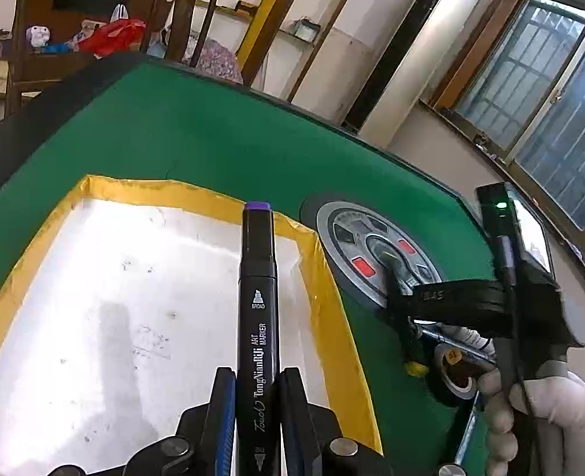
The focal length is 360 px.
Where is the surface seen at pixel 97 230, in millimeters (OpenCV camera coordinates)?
(-130, -8, 214)

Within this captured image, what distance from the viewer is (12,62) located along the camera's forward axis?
888 mm

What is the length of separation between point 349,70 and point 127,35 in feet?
4.587

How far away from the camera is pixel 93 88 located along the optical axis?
407mm

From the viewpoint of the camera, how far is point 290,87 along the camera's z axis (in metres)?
2.162

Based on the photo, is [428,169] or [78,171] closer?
[78,171]

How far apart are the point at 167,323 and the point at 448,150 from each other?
1.958 meters

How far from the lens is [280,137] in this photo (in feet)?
1.809

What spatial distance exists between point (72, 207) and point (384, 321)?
279mm

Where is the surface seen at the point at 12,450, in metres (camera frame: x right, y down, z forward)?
(-0.123, 0.091, 0.099)

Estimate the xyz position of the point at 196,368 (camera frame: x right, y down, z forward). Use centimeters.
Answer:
(-5.3, 7.2, 18.3)

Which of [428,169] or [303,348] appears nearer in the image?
[303,348]

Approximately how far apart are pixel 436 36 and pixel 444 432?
2.064 m

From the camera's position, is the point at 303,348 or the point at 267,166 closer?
the point at 303,348

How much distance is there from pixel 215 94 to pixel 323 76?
1.841 m

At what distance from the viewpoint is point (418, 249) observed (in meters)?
0.484

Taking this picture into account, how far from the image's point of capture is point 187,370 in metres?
0.180

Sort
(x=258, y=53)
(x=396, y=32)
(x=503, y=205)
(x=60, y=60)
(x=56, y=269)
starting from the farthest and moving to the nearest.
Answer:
1. (x=258, y=53)
2. (x=396, y=32)
3. (x=60, y=60)
4. (x=503, y=205)
5. (x=56, y=269)

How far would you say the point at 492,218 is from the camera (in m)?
0.219

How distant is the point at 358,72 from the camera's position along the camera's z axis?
7.220 ft

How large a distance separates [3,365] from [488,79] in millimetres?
2465

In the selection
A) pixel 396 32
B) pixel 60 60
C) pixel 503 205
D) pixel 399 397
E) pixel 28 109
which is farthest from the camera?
pixel 396 32

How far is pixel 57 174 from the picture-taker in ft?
0.842
